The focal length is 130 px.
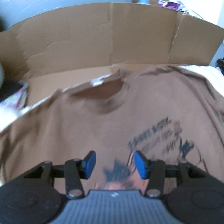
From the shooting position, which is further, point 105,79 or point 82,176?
point 105,79

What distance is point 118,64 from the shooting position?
423 mm

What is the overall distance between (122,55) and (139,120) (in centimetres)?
24.8

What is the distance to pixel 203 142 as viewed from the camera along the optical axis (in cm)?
21.5

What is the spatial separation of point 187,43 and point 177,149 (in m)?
0.380

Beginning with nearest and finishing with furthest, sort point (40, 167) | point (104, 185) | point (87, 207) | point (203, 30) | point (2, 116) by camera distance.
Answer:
1. point (87, 207)
2. point (40, 167)
3. point (104, 185)
4. point (2, 116)
5. point (203, 30)

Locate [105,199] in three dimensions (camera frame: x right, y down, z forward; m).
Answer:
(-0.003, 0.040, 0.052)

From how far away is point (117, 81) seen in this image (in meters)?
0.328

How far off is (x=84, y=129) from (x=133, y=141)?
9.2 cm

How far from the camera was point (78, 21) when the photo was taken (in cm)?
29.9

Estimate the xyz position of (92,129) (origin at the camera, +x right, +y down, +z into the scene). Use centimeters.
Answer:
(-3.6, 3.3, 24.5)

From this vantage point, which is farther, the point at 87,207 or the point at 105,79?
the point at 105,79

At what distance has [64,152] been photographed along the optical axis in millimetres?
214

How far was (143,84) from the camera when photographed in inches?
12.44

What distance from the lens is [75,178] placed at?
6.8 cm

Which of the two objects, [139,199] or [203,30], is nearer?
[139,199]

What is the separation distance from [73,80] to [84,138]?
218 millimetres

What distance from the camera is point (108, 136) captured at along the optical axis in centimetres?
23.7

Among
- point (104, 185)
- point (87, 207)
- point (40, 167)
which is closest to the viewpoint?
point (87, 207)

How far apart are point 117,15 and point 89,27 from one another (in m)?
0.087

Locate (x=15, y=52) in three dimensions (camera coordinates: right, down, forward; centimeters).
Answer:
(-31.2, -19.6, 31.8)

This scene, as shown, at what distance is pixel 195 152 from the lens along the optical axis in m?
0.204

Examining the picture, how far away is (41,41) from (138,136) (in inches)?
14.77
